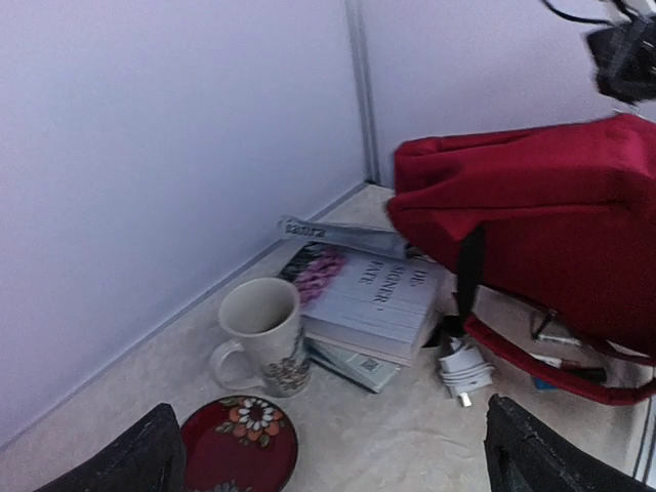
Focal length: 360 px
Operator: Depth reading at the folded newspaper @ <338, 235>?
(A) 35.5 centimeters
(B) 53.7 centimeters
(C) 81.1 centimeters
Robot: B
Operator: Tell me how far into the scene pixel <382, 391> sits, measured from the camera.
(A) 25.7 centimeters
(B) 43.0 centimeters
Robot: B
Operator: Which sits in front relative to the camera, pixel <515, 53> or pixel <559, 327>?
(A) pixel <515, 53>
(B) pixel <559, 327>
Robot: B
